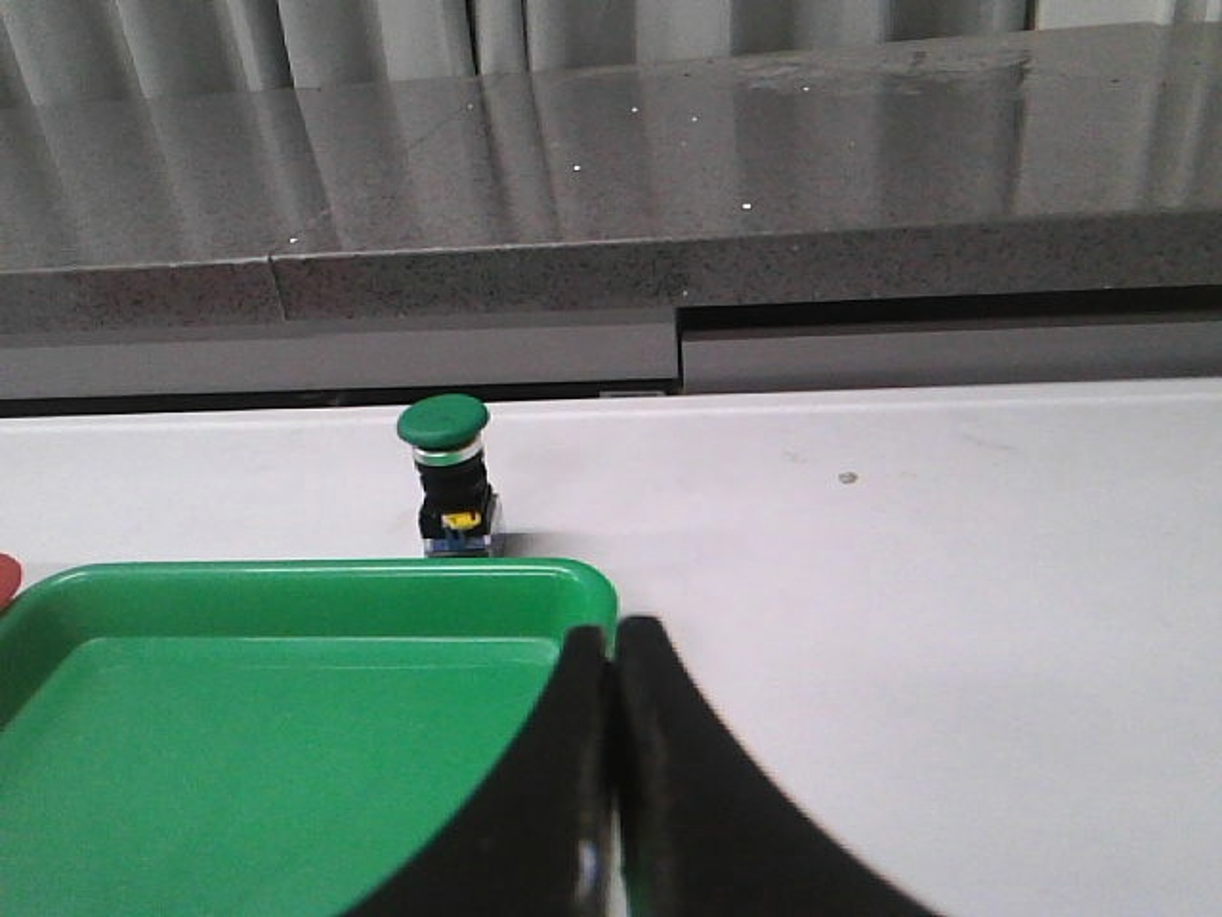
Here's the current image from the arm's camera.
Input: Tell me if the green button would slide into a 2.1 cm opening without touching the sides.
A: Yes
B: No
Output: B
